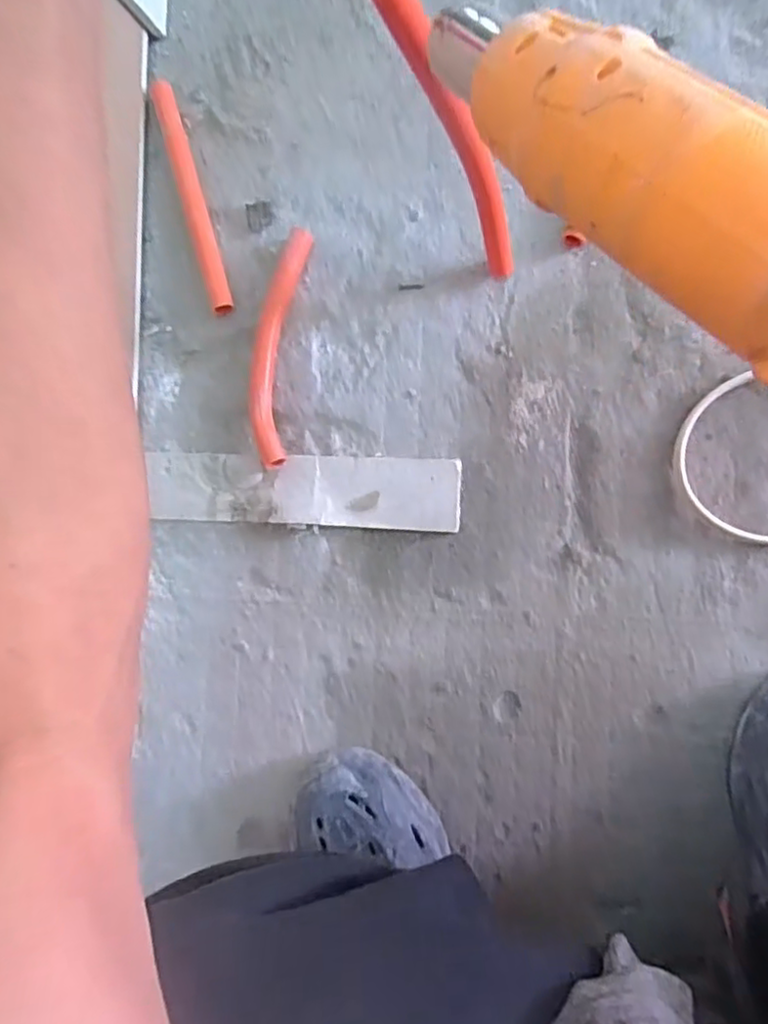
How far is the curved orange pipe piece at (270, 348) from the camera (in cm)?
57.1
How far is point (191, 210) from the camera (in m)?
0.58
